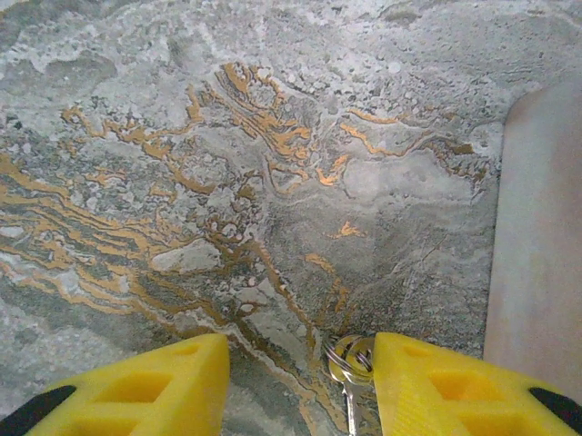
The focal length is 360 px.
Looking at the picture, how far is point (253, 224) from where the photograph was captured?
0.093 m

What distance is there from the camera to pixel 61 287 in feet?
0.283

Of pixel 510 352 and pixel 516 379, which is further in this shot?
pixel 510 352

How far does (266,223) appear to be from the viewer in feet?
0.308

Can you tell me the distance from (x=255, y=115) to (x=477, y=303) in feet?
0.276

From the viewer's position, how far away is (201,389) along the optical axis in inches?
2.80

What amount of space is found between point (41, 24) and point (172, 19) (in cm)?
2.9

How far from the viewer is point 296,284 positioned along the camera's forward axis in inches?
3.79

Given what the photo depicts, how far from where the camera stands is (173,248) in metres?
0.090

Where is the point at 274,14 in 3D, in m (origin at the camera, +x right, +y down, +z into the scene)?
(-0.005, -0.052, 0.090)

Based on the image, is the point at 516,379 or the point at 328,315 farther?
the point at 328,315

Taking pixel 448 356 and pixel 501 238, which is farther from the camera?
pixel 501 238

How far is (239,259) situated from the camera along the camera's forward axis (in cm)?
9.3

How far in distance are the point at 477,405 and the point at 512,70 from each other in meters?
0.093

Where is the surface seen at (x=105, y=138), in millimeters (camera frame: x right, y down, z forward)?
(-46, -19, 86)

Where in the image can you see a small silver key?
(352, 393)

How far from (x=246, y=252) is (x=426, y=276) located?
0.171 feet

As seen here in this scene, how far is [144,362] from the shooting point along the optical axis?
0.241 ft
